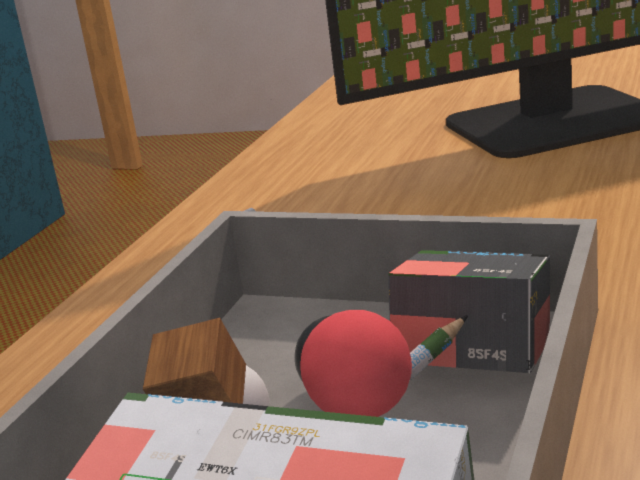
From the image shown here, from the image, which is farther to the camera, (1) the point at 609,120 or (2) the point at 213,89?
(2) the point at 213,89

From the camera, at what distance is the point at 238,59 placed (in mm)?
3484

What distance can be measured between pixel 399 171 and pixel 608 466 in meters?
0.55

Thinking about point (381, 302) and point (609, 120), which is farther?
point (609, 120)

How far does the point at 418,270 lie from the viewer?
67.1 centimetres

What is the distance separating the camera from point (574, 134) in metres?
1.10

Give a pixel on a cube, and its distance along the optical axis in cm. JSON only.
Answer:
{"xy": [196, 364], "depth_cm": 56.6}

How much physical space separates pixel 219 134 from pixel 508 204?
2705 mm

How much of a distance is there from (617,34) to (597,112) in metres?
0.09

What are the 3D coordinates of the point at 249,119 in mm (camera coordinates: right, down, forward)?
(-251, -429, 3569)

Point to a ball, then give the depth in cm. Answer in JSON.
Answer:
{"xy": [356, 364], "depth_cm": 56.9}

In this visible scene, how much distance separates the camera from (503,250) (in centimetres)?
74.8

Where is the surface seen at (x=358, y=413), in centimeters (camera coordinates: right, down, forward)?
(2.2, 10.1, 58.1)

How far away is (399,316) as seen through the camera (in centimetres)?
66.9

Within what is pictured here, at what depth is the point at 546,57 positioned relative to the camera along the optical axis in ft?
3.73

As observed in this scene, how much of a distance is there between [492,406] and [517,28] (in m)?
0.59

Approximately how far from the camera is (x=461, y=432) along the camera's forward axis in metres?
0.49

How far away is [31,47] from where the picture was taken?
143.49 inches

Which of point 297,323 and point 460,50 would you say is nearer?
point 297,323
